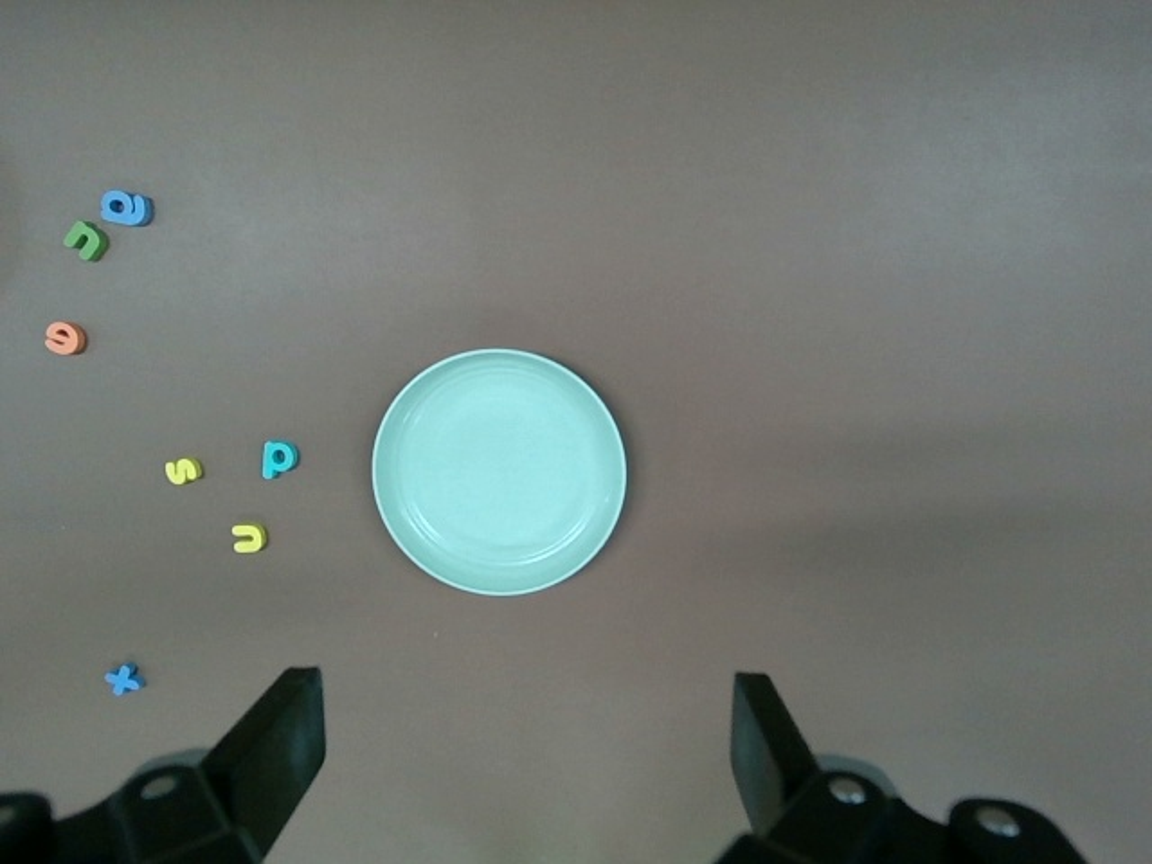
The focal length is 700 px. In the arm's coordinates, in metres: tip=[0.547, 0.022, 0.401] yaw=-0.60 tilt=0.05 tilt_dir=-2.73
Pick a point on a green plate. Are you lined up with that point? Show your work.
Green plate: pixel (497, 472)
Spot straight below the gripper: (574, 431)
Offset right in the picture ≈ -0.063 m
Offset up in the picture ≈ -0.033 m
Picture right, in the arm's axes = (cos(yaw), sin(yaw)) = (cos(-0.60), sin(-0.60)) = (0.825, -0.565)
Picture up, in the arm's axes = (-sin(yaw), cos(yaw)) = (0.565, 0.825)
Move = offset right × picture right + offset up × picture up = -0.063 × (0.825, -0.565) + (-0.033) × (0.565, 0.825) = (-0.071, 0.008) m
Target = tip + move = (0.547, 0.022) + (-0.071, 0.008) = (0.476, 0.030) m
Distance to move = √((-0.071)² + 0.008²) = 0.071 m
Lined up (within 0.02 m)? 0.071 ≥ 0.02, so no
